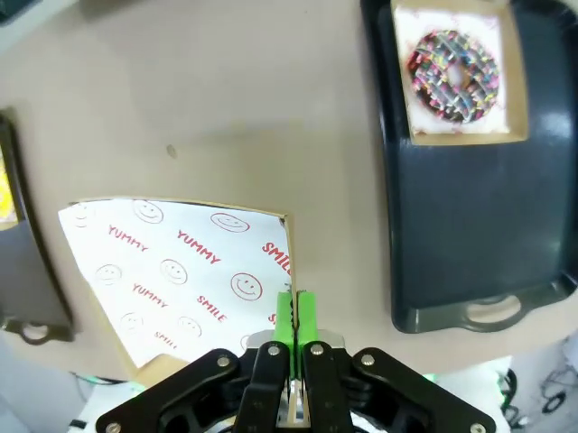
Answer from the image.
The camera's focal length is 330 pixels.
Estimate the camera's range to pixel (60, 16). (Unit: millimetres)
294 millimetres
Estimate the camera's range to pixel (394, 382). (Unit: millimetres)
85 millimetres
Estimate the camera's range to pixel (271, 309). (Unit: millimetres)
156 millimetres
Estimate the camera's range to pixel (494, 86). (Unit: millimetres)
246 millimetres
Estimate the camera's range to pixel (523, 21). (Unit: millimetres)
251 millimetres
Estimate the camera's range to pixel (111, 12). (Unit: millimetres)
292 millimetres
